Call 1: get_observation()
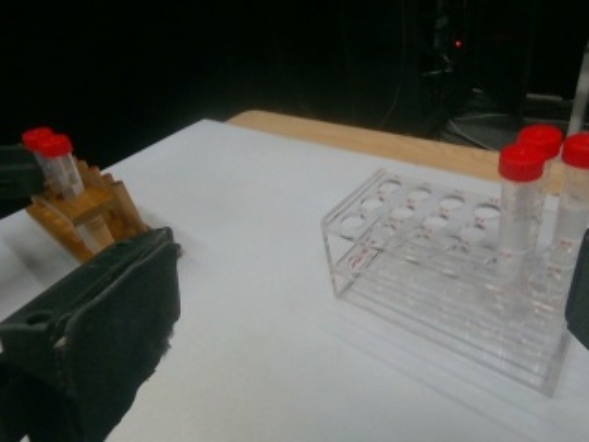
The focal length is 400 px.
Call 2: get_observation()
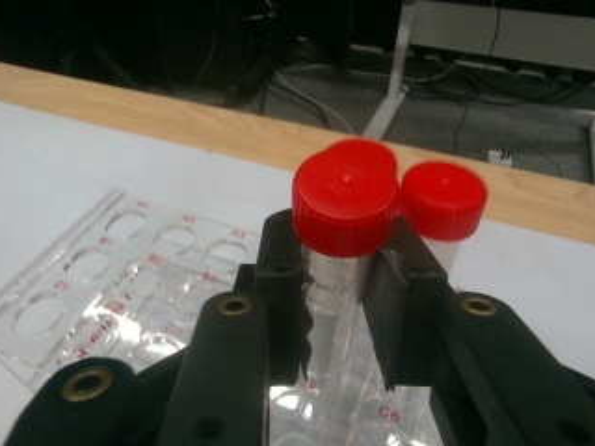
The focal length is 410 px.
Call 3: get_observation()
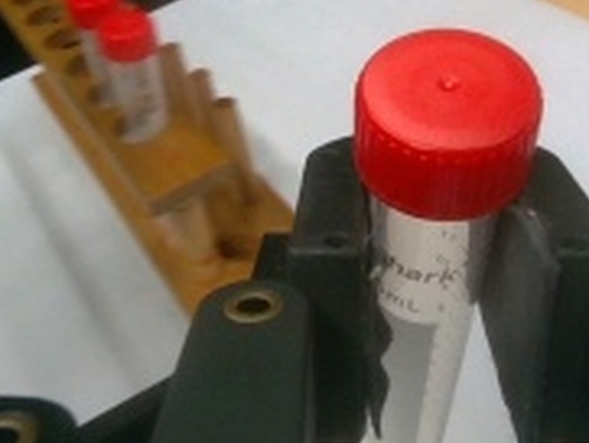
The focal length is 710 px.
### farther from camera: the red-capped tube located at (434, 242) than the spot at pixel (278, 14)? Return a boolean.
False

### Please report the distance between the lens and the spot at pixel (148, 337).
Approximately 325 millimeters.

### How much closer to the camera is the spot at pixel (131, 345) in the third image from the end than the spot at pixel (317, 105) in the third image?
342 millimeters.

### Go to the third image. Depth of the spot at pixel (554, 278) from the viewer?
Approximately 70 millimeters.

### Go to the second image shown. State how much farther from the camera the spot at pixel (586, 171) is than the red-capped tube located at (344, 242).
Approximately 1261 millimeters.

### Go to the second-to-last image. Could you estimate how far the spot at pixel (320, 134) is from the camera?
Approximately 384 millimeters.

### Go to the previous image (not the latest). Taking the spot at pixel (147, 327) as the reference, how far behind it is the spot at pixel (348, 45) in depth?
Approximately 1337 millimeters.

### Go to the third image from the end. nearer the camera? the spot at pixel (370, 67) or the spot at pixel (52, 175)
The spot at pixel (52, 175).

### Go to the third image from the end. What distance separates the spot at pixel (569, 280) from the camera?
Approximately 188 millimeters.

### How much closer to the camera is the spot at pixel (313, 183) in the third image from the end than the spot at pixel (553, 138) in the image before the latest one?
1008 millimeters.

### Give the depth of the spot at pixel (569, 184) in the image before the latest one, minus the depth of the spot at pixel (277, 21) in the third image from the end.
-1212 millimeters.

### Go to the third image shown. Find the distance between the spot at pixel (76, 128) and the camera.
Approximately 420 millimeters.

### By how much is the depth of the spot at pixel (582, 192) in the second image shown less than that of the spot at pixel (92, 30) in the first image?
756 millimeters.

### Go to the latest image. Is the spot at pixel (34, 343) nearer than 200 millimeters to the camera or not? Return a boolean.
False

